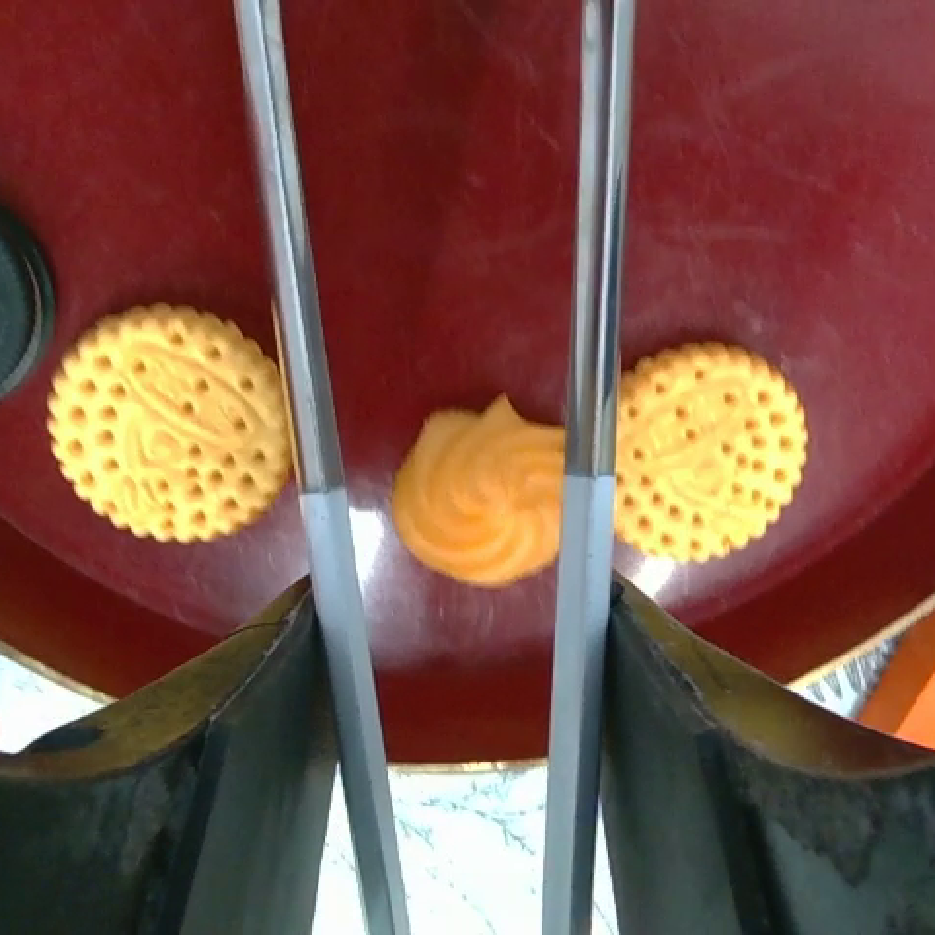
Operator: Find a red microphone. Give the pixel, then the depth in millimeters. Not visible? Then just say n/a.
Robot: n/a
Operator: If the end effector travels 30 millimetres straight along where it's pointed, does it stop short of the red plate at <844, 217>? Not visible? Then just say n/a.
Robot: Yes.
